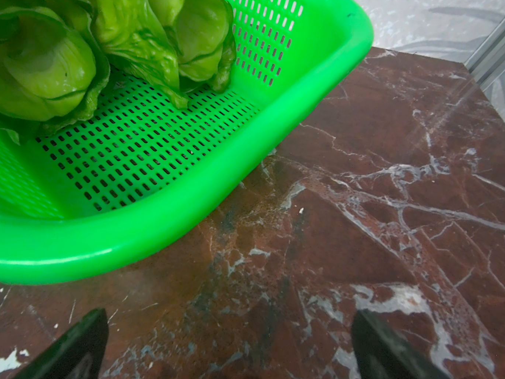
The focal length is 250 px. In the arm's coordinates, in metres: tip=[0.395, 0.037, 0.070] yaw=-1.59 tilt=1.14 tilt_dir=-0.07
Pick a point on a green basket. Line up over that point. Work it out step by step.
Green basket: pixel (57, 227)
Where the gripper would land: (218, 343)
Offset right in the image ≈ -0.055 m
Offset up in the image ≈ 0.015 m
Image right, in the arm's axes = (cos(yaw), sin(yaw)) = (cos(-1.59), sin(-1.59)) = (-0.019, -1.000)
Image up, in the arm's axes = (-sin(yaw), cos(yaw)) = (1.000, -0.019)
Move = offset right × image right + offset up × image up = -0.055 × (-0.019, -1.000) + 0.015 × (1.000, -0.019) = (0.016, 0.055) m
Goal = tip + move = (0.395, 0.037) + (0.016, 0.055) = (0.411, 0.092) m
Distance to move = √(0.016² + 0.055²) = 0.057 m
Lined up already (within 0.02 m)? 0.057 ≥ 0.02, so no
